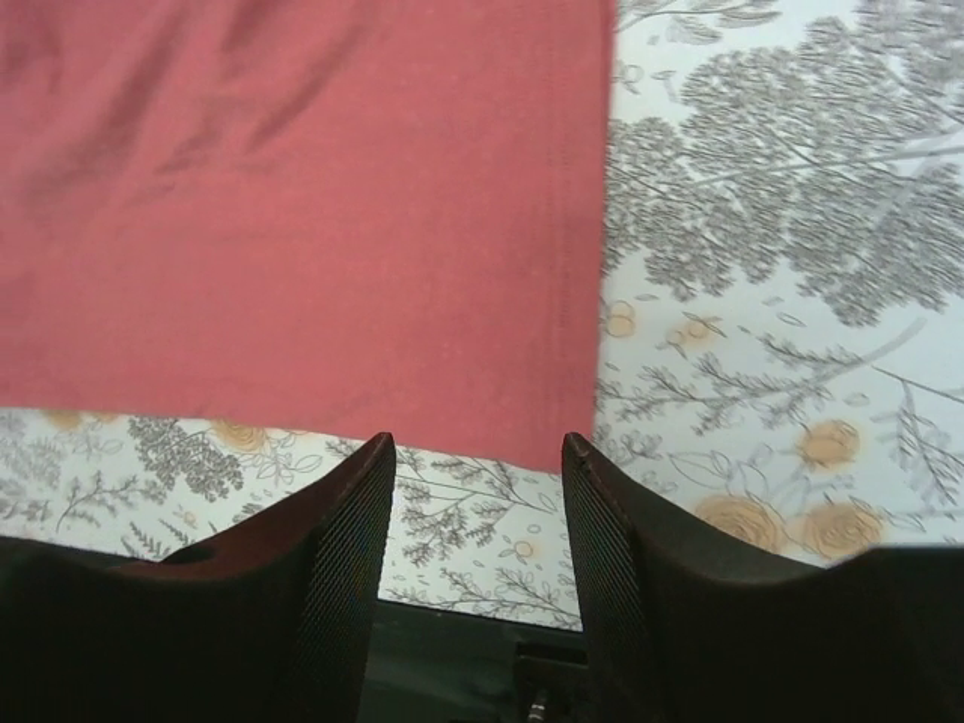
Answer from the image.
Relative to the hand, does the cloth at (295, 214) fall on the left or right? Answer in a sentence.
Answer: Relative to the end effector, the cloth at (295, 214) falls on the left.
Along the approach direction, how far must the gripper still advance to reach the cloth at (295, 214)? Answer in a sentence.
Answer: Moving straight along its axis, the tool tip reaches the level of the cloth at (295, 214) after 5.9 inches.
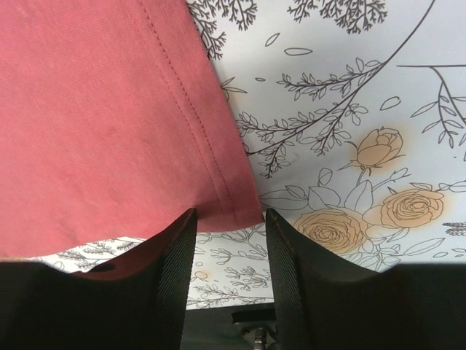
Relative to the hand, does the fabric at (120, 138) fall on the left or right? Answer in a sentence.
Answer: Relative to the end effector, the fabric at (120, 138) falls on the left.
Along the approach direction, how far must the gripper still advance to reach the fabric at (120, 138)? Answer in a sentence.
Answer: Moving straight along its axis, the tool tip reaches the level of the fabric at (120, 138) after 0.8 inches.
